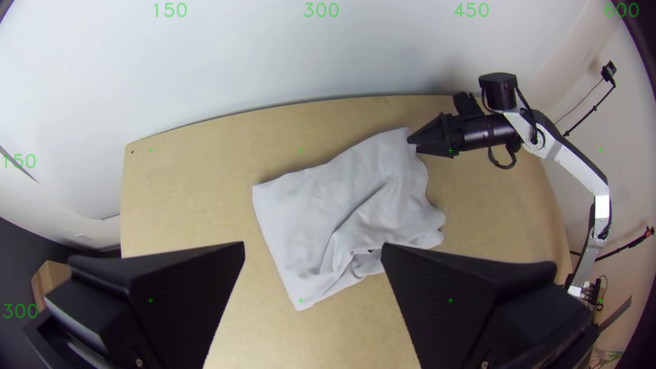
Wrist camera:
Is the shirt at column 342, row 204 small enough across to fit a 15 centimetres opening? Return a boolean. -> false
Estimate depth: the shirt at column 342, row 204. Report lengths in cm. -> around 36.4 centimetres
